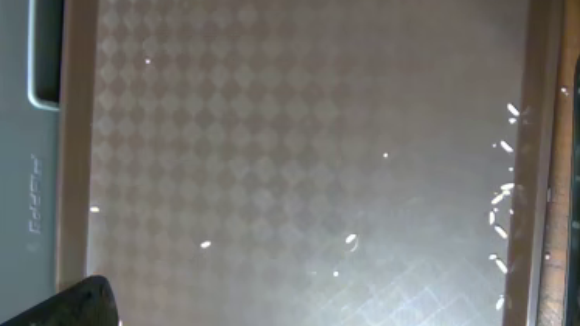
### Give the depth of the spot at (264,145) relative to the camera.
0.291 m

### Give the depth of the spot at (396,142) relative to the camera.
0.255 m

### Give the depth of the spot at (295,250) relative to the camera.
0.287 m

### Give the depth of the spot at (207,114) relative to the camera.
0.307 m

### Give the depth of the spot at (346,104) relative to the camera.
0.266 m

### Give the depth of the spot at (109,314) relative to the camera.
0.100 m

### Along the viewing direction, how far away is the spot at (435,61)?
0.243 m

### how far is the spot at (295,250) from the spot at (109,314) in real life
0.192 m

